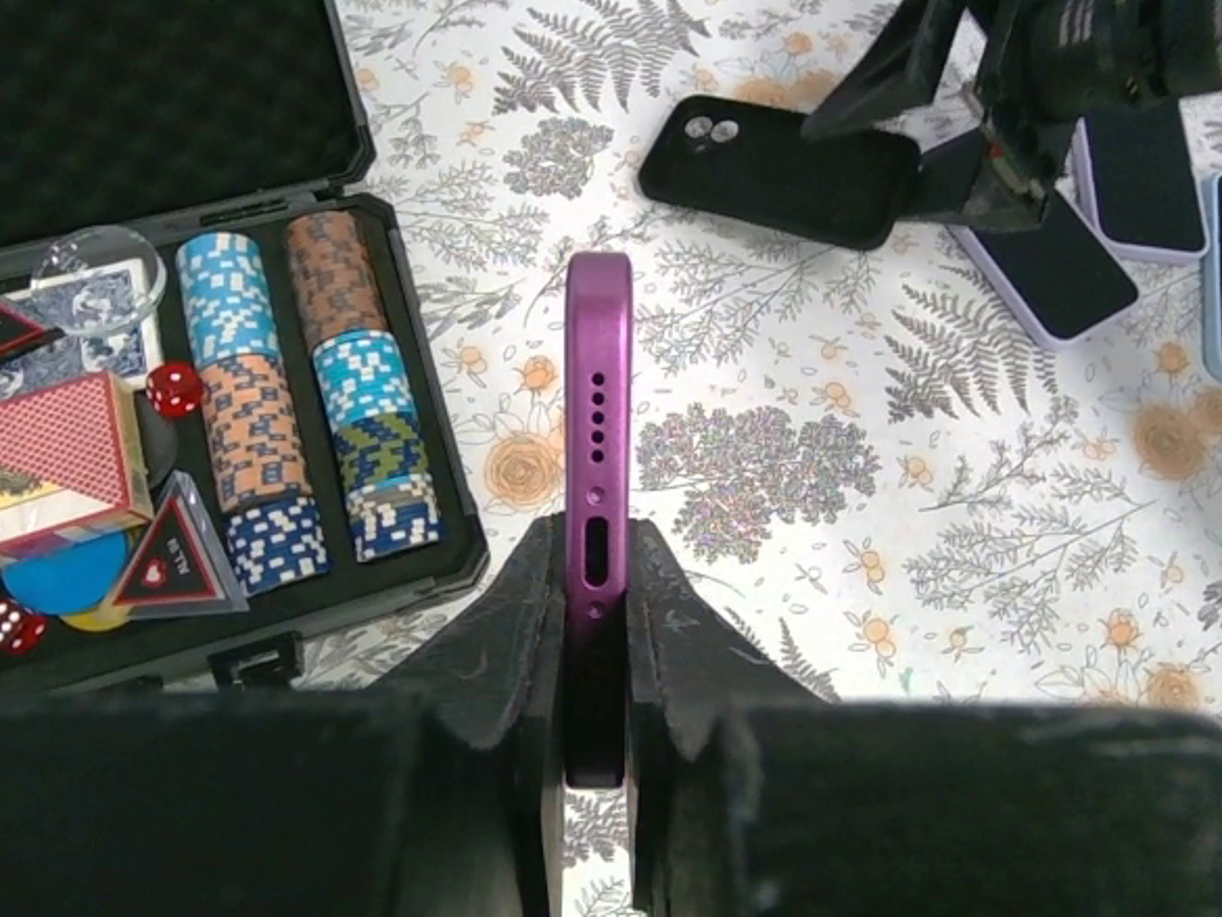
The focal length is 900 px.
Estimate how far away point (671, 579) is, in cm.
11.3
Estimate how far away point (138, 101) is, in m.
0.440
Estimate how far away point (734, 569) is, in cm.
46.1
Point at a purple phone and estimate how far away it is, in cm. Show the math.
Position in the image: (600, 274)
Endpoints: (591, 786), (600, 254)
Apparent size = sqrt((600 - 591)^2 + (786 - 254)^2) = 532 px
Real size: about 7.1 cm
Depth = focal length * real size / apparent size = 900 * 7.1 / 532 = 12.0 cm
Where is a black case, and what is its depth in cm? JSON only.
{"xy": [15, 80], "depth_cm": 42.4}
